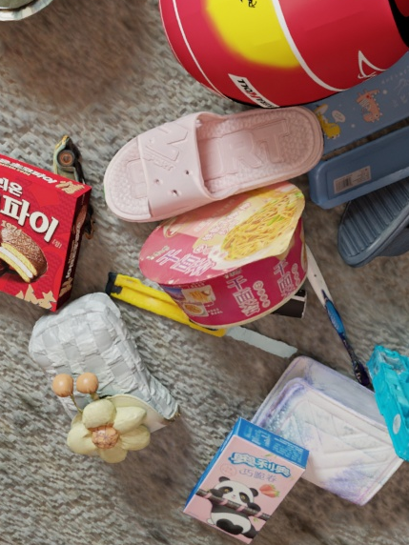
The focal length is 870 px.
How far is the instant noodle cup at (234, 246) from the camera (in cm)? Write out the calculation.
Edge pixels: (139, 254), (306, 254)
Real span ≈ 17.0 cm
Apparent span = 306 - 139 = 167 px
Depth = focal length · real span / apparent span = 870 · 17.0 / 167 = 88.6 cm
